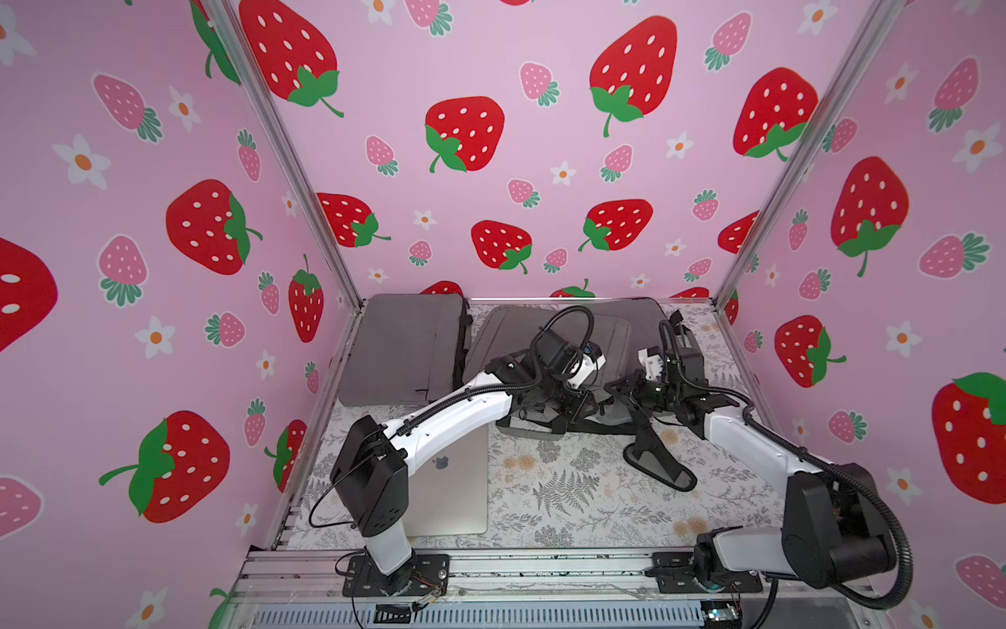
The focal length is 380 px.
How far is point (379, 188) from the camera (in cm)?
96.3
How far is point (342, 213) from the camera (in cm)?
102.4
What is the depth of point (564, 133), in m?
0.884
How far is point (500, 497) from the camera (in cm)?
85.6
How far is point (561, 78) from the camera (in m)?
0.798
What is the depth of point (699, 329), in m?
1.172
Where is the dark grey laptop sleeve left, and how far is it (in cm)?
(401, 337), 112.4 cm
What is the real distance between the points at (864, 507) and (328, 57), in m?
1.130
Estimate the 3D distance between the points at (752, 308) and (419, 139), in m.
1.048
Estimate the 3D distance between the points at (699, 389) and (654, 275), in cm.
59.3
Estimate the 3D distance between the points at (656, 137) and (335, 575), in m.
1.158
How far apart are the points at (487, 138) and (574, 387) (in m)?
0.608
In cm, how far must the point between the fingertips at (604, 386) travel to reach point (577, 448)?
17.4
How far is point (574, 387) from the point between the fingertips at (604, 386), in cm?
19.5
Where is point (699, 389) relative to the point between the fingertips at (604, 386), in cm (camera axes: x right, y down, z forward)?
13.2, -1.8, -17.8
